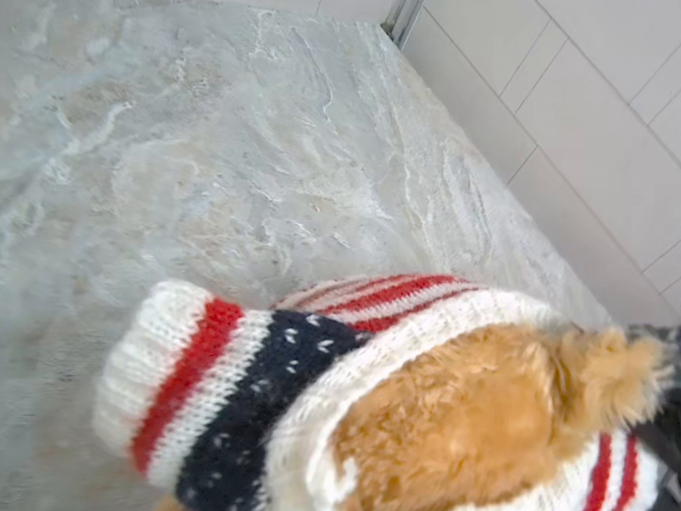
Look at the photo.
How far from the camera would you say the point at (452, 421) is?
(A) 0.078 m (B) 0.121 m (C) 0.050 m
B
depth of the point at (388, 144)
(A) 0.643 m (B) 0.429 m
A
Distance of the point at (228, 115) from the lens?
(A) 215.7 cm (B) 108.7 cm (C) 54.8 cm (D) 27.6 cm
C
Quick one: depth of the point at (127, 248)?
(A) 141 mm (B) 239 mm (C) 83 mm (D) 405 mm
D
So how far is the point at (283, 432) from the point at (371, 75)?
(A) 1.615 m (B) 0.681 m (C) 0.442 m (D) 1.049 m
B
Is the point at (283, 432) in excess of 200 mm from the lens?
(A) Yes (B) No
B
